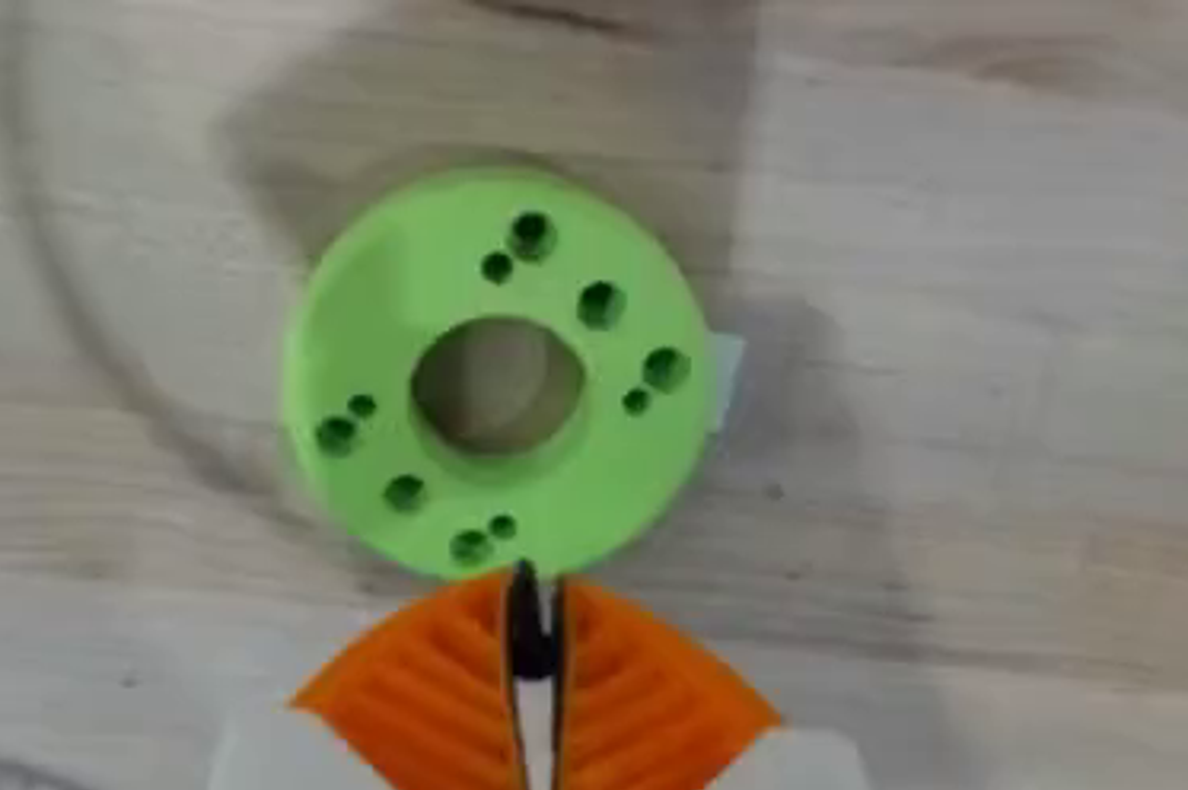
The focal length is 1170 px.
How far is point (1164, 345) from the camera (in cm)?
26.6
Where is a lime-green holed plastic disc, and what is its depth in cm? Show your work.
Pixel: (488, 243)
Endpoints: (285, 374), (711, 374)
Apparent span = 711 - 285 = 426 px
Real span ~ 8.8 cm
Distance from the camera = focal length * real span / apparent span = 1170 * 8.8 / 426 = 24.2 cm
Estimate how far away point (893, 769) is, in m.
0.322
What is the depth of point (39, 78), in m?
0.226
